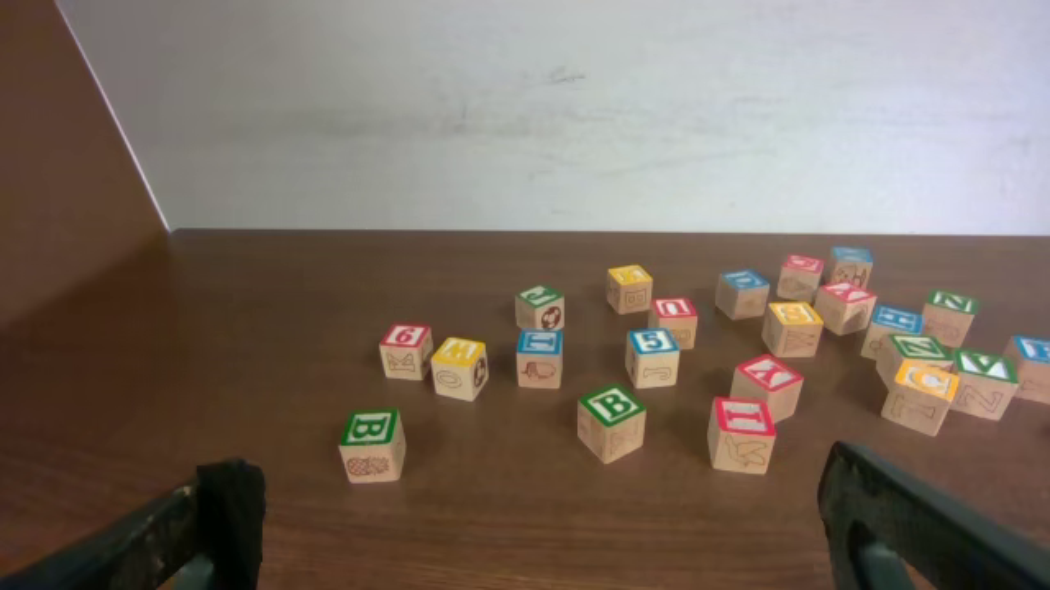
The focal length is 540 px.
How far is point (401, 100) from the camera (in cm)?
57.4
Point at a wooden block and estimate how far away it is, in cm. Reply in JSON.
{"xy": [742, 431], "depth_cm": 29.8}
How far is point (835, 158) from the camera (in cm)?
55.0
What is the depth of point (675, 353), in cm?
36.6
